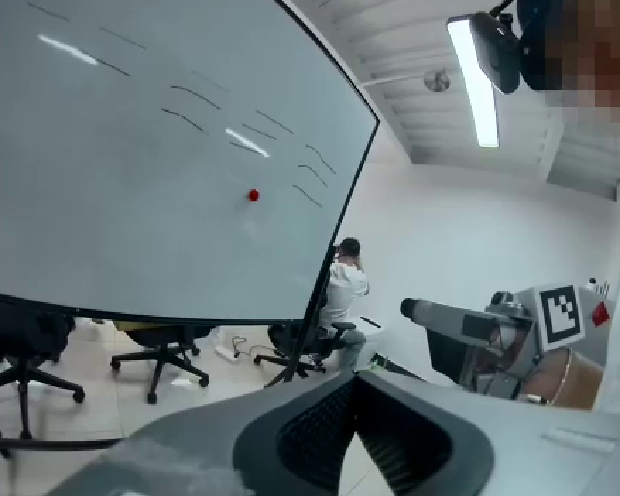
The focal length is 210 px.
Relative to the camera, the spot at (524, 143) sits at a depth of 145.0 cm.
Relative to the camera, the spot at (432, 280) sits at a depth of 211.1 cm.
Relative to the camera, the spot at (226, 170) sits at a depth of 52.2 cm.
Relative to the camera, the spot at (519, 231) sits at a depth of 166.9 cm.
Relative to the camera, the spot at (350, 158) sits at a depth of 78.5 cm.
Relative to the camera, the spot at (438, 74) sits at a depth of 115.4 cm.
